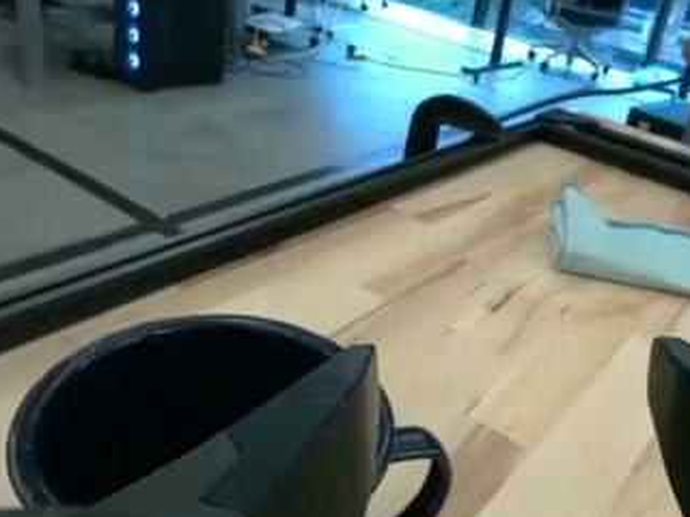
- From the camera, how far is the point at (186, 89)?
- 131.3 in.
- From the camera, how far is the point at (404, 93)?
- 145.5 in.
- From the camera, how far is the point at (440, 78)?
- 156.9 in.
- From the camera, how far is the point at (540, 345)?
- 16.4 in.
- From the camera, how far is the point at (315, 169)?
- 106.7 in.
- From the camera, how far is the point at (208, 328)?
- 9.7 in.
